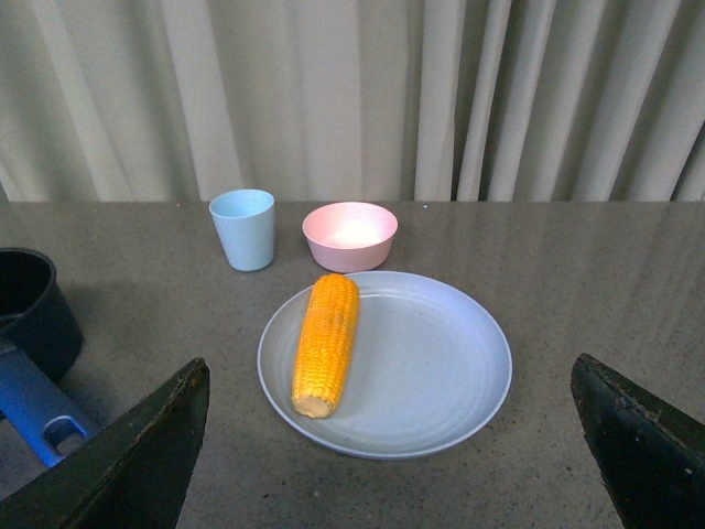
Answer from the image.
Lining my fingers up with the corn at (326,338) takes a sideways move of 31 millimeters left.
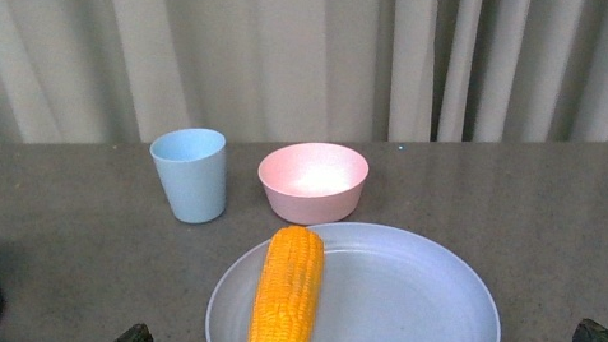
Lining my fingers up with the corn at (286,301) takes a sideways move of 33 millimeters left.
